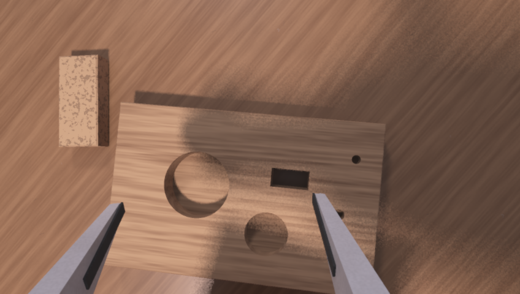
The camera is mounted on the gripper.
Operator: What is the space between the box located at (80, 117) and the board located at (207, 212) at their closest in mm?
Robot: 13
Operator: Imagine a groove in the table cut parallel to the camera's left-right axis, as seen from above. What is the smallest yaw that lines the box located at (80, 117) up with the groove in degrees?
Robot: 89
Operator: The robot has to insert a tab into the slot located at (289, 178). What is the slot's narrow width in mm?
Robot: 10
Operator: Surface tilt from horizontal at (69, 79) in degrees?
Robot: 0
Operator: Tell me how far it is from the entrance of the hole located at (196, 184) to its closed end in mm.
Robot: 14
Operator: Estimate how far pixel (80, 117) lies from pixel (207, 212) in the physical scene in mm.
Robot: 89
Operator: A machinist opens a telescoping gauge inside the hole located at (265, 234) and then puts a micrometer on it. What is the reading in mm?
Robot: 22
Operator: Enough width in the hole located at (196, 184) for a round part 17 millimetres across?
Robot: Yes
